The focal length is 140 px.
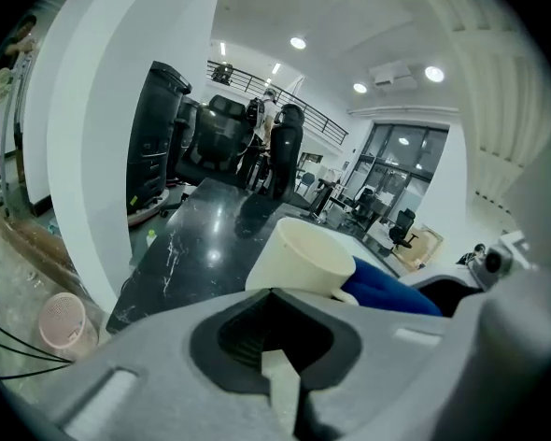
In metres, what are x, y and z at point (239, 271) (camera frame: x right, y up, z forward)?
(-0.047, -0.067, 0.175)

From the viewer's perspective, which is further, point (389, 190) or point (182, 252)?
point (389, 190)

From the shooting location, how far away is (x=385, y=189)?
14.934 feet

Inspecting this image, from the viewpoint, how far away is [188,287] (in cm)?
12.2

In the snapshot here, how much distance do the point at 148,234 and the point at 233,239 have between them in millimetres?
919

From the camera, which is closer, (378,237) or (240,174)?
(240,174)

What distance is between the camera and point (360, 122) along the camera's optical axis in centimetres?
516.2

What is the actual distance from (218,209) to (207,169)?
1000 mm

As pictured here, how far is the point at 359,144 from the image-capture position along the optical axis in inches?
207.43

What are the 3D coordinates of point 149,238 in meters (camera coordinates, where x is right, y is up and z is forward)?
(-0.632, -0.092, 0.562)

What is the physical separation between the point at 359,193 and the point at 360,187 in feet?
7.67

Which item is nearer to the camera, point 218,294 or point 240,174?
point 218,294

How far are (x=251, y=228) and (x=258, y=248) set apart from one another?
62 millimetres

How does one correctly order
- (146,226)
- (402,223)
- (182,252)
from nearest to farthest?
(182,252) → (146,226) → (402,223)

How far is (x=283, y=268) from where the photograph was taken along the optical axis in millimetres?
110

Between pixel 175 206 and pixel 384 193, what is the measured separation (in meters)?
6.15

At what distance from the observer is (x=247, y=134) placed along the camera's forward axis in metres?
1.27

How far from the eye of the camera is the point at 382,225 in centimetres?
377.4

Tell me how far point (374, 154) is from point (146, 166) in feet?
23.08

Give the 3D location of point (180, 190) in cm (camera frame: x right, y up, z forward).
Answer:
(-108.0, 35.1, 140.6)

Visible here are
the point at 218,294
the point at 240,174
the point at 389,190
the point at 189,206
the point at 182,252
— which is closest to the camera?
the point at 218,294

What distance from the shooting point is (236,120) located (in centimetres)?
115.6

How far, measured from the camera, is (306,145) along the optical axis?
19.104 feet
